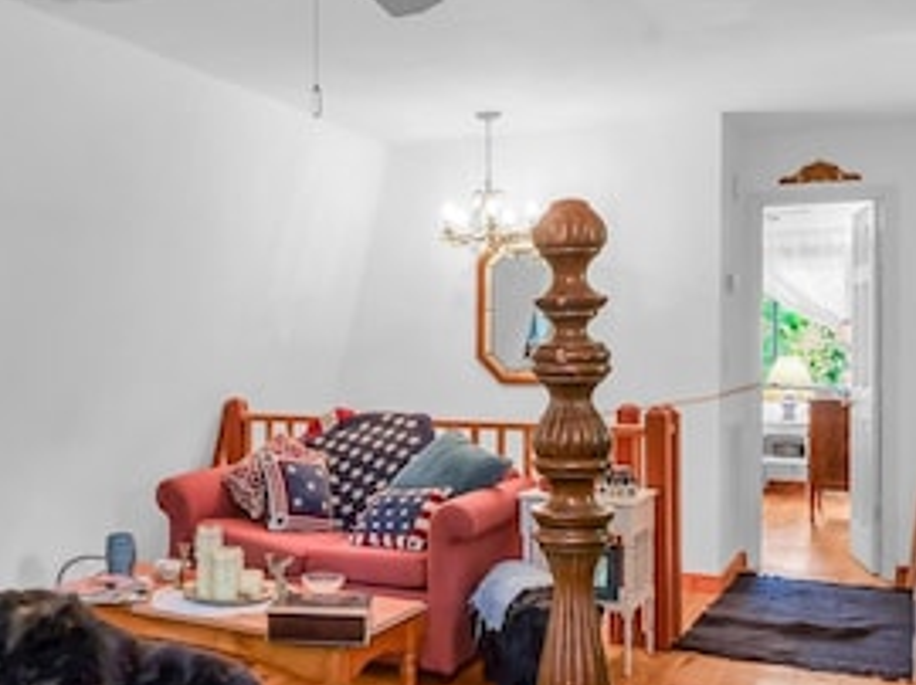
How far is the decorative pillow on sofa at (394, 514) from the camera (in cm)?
436.3
